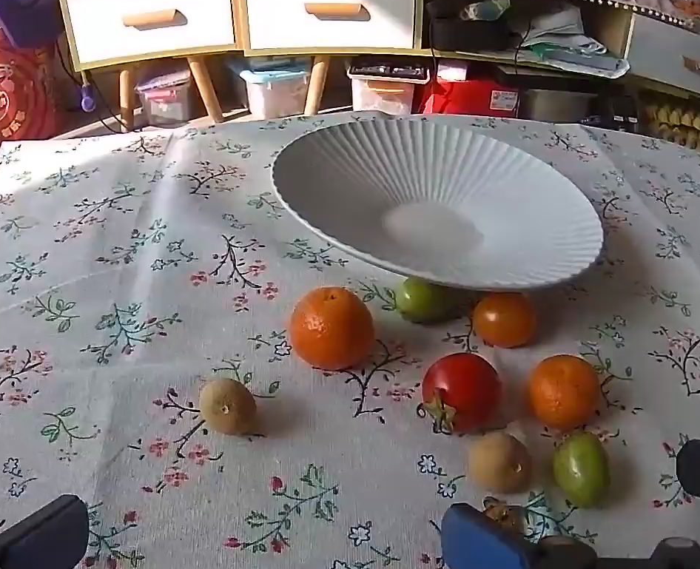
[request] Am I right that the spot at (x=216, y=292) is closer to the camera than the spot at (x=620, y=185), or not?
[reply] Yes.
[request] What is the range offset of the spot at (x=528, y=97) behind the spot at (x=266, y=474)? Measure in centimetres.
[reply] 101.9 cm.
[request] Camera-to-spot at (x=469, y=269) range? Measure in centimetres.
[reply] 31.0 cm.
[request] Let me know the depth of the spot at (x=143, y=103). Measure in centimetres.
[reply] 119.6 cm.
